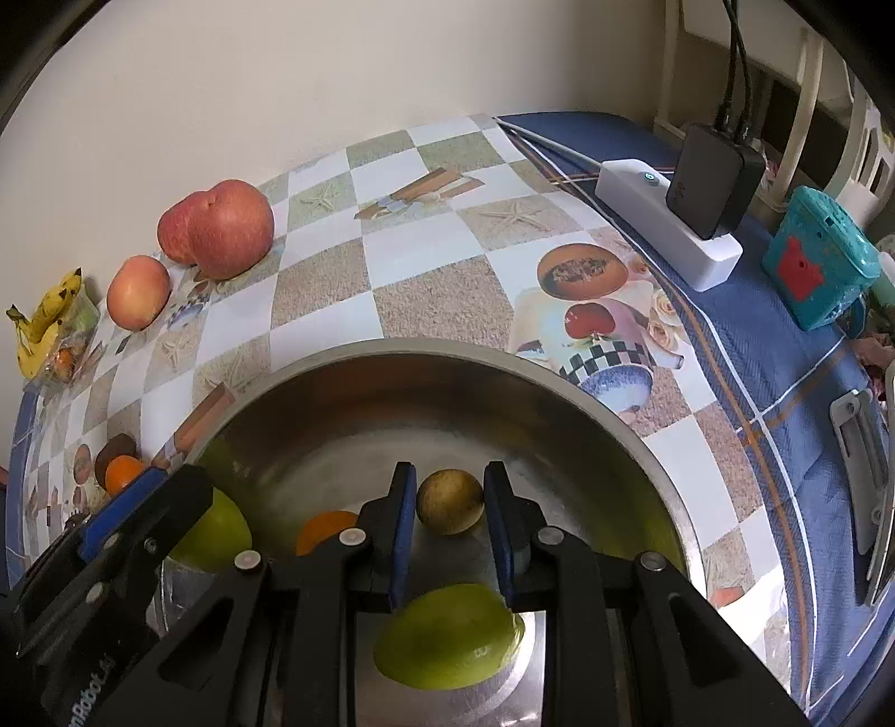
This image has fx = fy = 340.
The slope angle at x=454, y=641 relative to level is 7°.
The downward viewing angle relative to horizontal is 63°.
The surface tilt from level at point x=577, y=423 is 53°.
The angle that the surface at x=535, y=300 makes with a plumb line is 90°.
